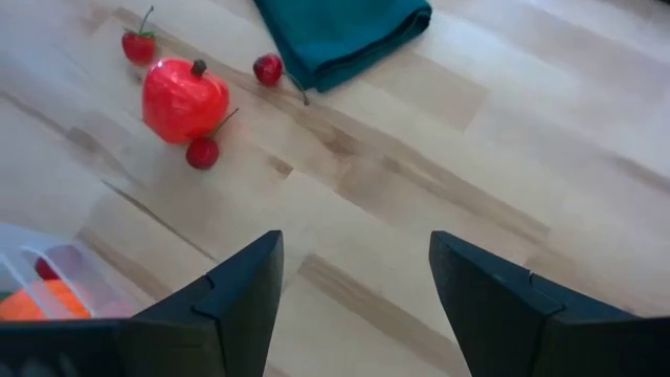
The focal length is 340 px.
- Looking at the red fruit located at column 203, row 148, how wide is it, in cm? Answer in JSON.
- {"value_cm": 2.3}
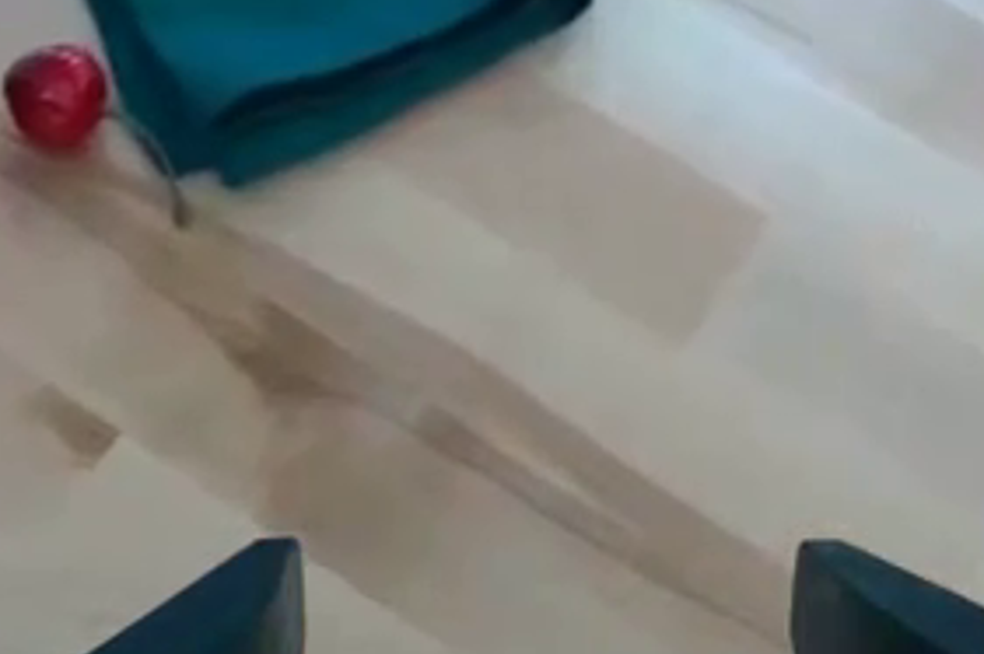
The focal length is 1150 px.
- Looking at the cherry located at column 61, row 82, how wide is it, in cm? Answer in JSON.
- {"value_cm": 2.1}
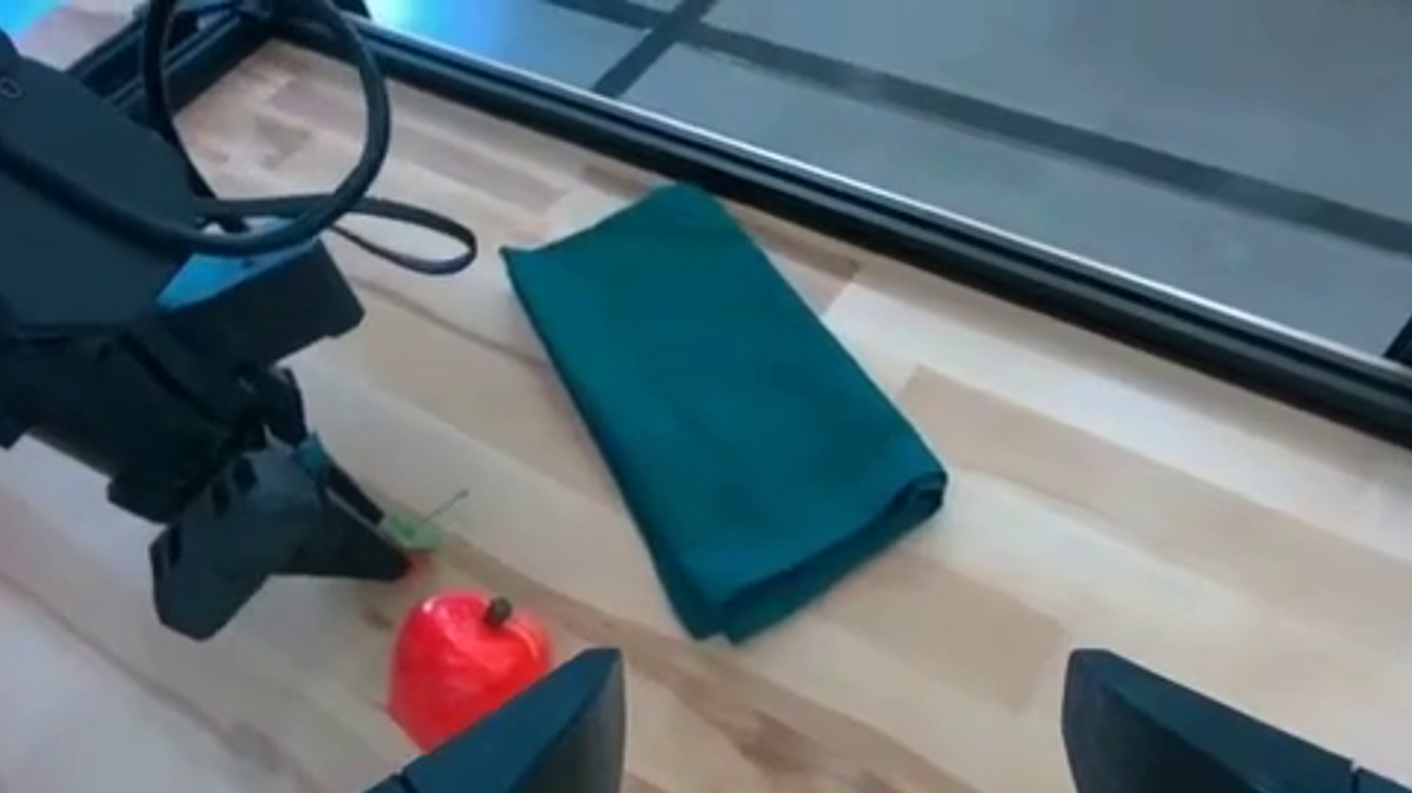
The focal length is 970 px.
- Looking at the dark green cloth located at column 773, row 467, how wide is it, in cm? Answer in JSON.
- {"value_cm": 11.7}
